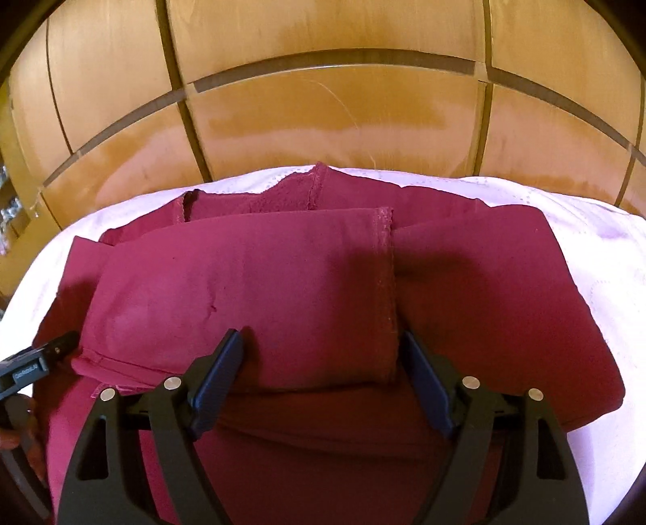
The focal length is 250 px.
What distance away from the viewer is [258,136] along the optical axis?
306 millimetres

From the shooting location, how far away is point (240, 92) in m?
0.256

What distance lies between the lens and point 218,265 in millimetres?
139

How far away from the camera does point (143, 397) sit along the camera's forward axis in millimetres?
64

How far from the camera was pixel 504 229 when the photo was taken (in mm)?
134

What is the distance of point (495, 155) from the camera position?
0.262 metres

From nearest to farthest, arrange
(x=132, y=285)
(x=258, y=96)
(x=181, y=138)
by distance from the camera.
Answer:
(x=132, y=285), (x=258, y=96), (x=181, y=138)

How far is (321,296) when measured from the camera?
0.389 ft

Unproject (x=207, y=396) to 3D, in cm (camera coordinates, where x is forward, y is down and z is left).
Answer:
(7.1, 4.2, 3.8)

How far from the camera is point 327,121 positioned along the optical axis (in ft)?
0.921

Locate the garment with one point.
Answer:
[505, 307]

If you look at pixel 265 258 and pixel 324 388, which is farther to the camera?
pixel 265 258

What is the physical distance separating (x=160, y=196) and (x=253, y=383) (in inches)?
11.91

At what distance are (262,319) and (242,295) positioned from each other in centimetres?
1.9

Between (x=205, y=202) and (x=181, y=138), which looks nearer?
(x=205, y=202)

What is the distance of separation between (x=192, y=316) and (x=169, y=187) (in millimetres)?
367

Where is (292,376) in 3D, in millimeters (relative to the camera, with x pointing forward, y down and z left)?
(103, 46, 13)

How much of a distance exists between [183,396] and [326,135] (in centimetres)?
32.3
